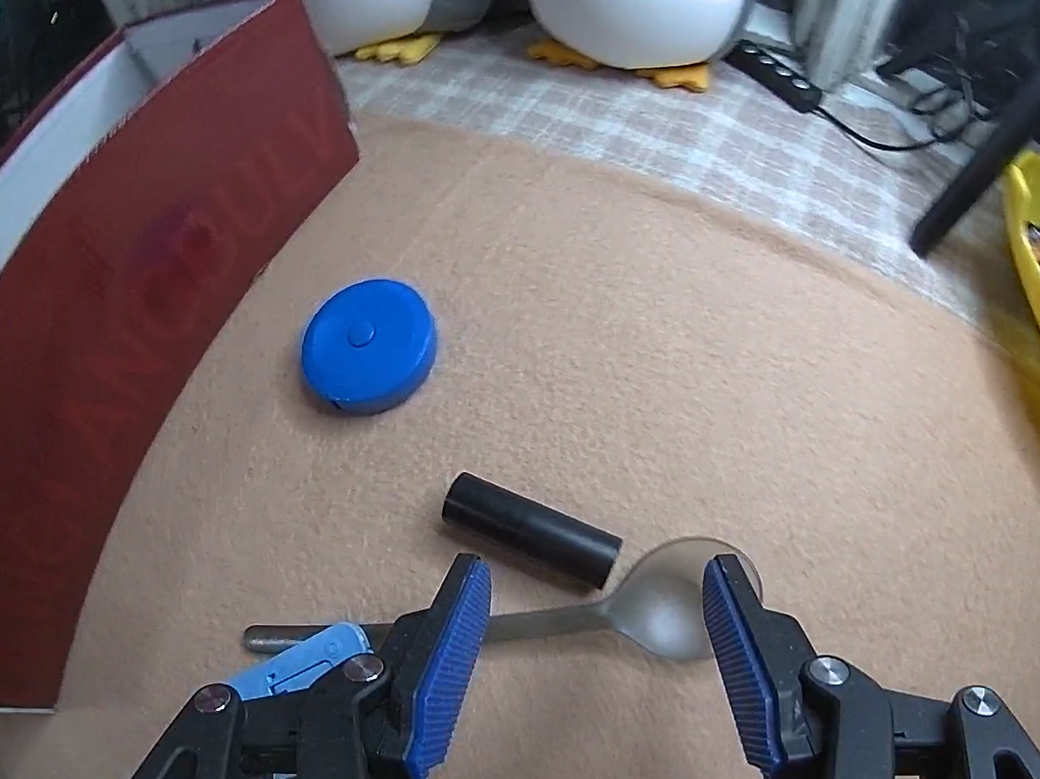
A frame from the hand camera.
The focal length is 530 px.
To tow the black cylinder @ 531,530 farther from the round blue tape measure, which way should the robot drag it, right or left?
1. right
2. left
1

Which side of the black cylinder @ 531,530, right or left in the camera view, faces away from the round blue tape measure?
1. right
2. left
1

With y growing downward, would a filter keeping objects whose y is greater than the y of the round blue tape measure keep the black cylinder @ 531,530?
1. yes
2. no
1

